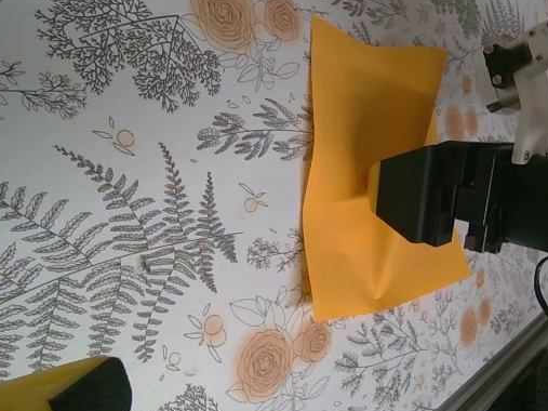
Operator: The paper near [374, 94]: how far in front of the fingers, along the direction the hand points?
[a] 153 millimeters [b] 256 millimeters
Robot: b
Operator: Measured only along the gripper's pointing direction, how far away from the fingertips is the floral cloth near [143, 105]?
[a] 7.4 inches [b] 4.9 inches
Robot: b
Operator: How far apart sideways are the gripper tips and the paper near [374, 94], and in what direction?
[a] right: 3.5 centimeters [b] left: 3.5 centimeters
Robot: a
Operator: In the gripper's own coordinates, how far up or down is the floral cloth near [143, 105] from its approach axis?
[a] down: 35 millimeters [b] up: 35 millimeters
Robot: b
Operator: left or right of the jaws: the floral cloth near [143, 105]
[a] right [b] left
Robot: b
